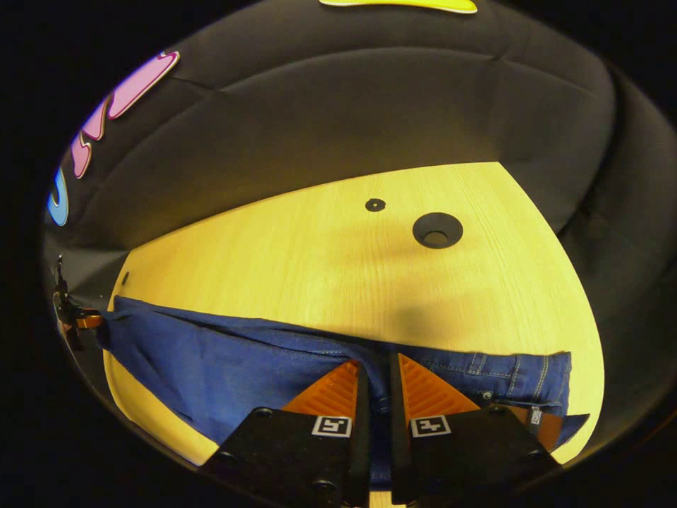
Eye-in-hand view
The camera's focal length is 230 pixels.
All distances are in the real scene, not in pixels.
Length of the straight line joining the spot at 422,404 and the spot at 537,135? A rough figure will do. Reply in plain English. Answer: In the real scene, the spot at 422,404 and the spot at 537,135 are separated by 37 centimetres, point to point.
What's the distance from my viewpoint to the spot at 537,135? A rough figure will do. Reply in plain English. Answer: The camera sees the spot at 537,135 at a depth of 17 centimetres.
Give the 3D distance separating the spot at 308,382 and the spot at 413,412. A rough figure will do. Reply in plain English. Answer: The spot at 308,382 and the spot at 413,412 are 10 centimetres apart.
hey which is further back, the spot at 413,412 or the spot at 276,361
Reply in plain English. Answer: Comparing the spot at 276,361 and the spot at 413,412, the more distant object is the spot at 276,361.
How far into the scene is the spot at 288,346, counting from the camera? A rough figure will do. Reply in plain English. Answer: The distance from the camera to the spot at 288,346 is 18 centimetres.
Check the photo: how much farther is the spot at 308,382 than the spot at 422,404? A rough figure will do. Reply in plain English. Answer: The additional distance from the camera to the spot at 308,382, beyond the spot at 422,404, is 7 centimetres.
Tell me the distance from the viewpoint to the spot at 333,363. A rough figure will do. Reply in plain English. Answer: By my estimate, the spot at 333,363 is 15 centimetres from the camera.
